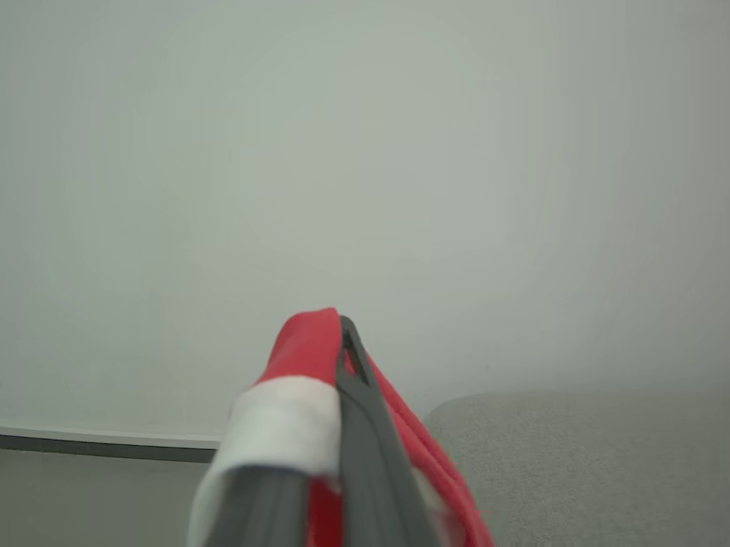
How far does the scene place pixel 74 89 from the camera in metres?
0.590

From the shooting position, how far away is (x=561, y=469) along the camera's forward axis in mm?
341

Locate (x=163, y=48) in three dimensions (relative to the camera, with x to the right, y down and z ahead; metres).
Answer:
(-0.318, -0.357, 0.580)

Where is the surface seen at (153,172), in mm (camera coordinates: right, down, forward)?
(-366, -177, 626)

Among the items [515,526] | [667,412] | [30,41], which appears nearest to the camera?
[515,526]

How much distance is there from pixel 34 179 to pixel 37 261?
6.13 inches

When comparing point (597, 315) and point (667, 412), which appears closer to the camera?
point (667, 412)

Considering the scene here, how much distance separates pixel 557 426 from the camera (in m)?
0.400

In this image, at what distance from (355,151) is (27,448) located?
984 mm

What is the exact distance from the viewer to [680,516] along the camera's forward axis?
27.9 cm

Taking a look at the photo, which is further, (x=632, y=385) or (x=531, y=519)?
(x=632, y=385)

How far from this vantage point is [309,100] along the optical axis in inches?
23.83

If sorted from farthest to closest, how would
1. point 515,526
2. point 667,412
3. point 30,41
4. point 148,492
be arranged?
point 148,492 > point 30,41 > point 667,412 > point 515,526

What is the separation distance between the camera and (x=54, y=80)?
58.5cm

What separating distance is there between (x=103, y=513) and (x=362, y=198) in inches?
30.16

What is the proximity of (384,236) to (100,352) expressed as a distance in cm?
62.0

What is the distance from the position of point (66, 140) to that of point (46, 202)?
12.3 centimetres

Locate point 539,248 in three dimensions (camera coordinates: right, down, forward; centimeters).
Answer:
(29.7, -4.1, 66.7)

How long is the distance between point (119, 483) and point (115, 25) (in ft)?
2.794

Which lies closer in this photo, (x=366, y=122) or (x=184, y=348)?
(x=366, y=122)

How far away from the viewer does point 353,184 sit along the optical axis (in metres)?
0.637

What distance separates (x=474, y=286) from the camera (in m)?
0.683

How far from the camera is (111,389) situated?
727mm
